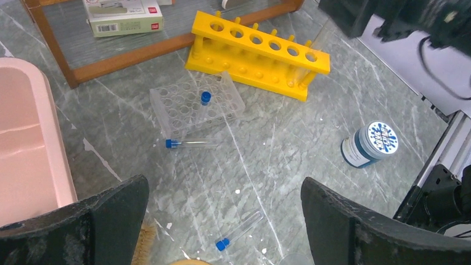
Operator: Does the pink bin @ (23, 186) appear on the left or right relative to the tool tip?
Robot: For the pink bin @ (23, 186), it's left.
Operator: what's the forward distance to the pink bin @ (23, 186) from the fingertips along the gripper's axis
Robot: 9.3 centimeters ahead.
